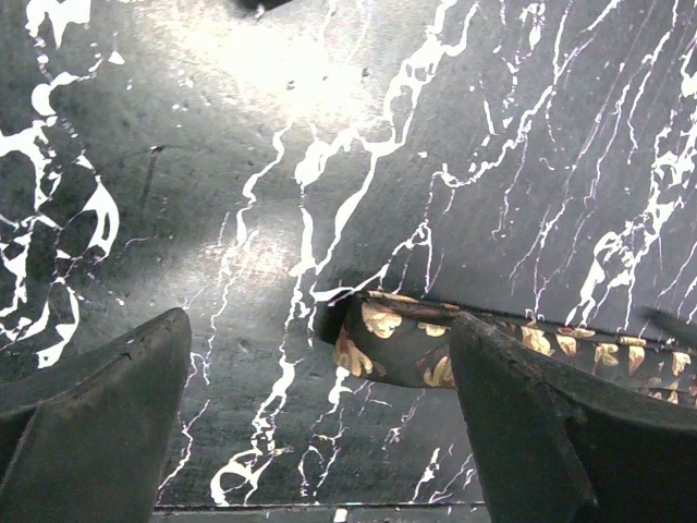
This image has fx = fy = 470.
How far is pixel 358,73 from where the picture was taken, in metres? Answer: 0.203 m
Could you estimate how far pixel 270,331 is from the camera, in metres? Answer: 0.225 m
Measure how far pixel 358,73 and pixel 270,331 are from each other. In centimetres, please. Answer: 12.4 cm
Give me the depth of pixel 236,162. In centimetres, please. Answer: 19.2 cm
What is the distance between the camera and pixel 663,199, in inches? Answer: 12.9 in
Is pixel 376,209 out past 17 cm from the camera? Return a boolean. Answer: true
